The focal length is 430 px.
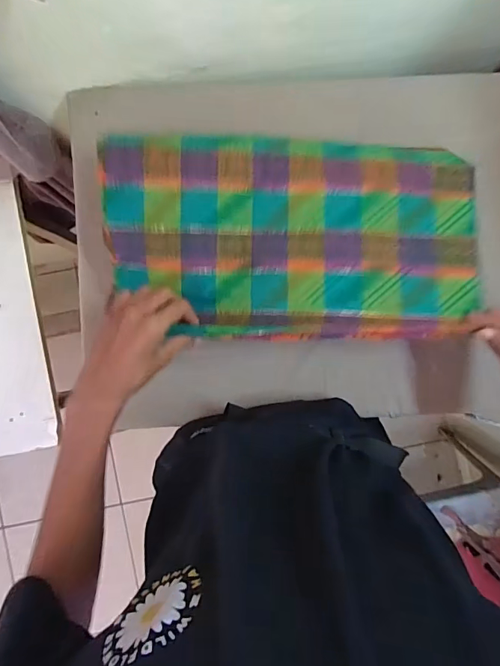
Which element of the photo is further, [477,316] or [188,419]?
[188,419]

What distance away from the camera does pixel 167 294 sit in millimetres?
471

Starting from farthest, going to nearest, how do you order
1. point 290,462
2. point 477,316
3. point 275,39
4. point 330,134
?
1. point 330,134
2. point 275,39
3. point 477,316
4. point 290,462

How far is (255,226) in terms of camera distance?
0.508m

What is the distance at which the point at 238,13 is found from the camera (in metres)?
0.527

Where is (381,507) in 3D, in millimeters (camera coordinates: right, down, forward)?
(108, 144, 353)

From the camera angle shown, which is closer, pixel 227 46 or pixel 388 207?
pixel 388 207

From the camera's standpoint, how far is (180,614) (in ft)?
0.803

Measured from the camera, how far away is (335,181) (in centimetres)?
50.6

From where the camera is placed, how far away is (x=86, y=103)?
22.74 inches

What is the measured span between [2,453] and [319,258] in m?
0.601

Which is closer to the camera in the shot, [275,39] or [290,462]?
[290,462]

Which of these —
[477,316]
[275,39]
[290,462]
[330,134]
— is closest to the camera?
[290,462]

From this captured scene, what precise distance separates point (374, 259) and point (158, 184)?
0.264 meters

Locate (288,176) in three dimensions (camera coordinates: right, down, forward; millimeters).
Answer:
(46, -186, 507)

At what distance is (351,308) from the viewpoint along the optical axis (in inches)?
19.23

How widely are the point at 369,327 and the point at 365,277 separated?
0.058 meters

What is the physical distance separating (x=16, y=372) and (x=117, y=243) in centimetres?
34.9

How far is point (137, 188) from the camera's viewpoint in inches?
19.41

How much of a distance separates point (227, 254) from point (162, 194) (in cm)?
10.1

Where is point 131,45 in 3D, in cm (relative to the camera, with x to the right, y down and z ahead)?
(-15.0, -36.5, 54.3)

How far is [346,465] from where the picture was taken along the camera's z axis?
41.8 centimetres
